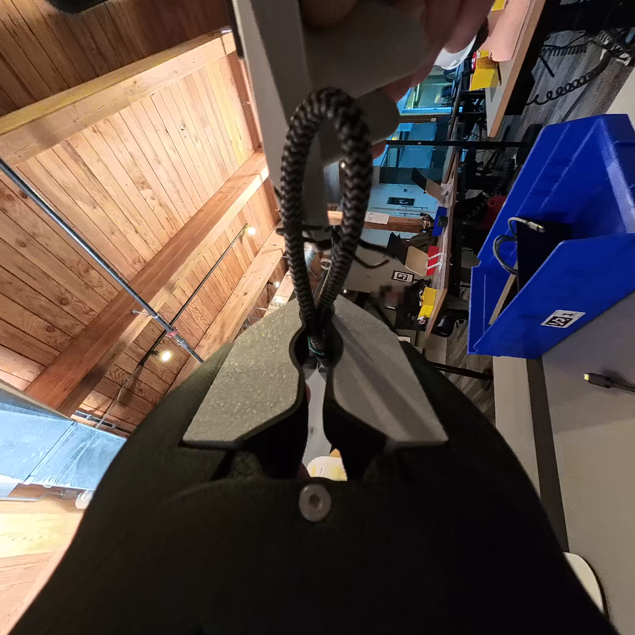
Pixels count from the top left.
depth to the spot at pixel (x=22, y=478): 1.31 m
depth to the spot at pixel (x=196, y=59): 2.30 m
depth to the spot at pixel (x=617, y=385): 0.28 m
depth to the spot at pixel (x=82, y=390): 1.94 m
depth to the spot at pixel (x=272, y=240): 4.69 m
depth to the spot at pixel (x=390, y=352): 0.09 m
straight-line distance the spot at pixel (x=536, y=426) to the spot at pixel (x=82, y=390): 2.58 m
